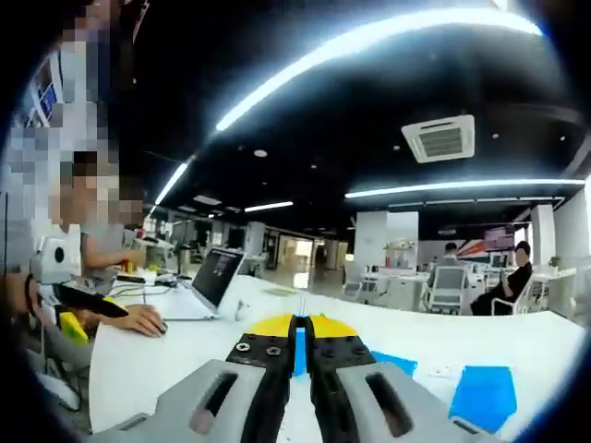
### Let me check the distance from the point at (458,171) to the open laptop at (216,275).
11.6 ft.

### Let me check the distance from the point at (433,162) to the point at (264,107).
8.5 ft.

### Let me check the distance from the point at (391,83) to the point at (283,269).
14.6 ft.

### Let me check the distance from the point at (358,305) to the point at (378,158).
8.1 ft.

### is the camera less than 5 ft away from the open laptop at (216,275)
Yes.

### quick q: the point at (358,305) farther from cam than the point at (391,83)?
No.

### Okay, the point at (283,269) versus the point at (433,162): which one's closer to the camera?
The point at (433,162).

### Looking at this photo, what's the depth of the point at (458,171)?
7.7 ft.

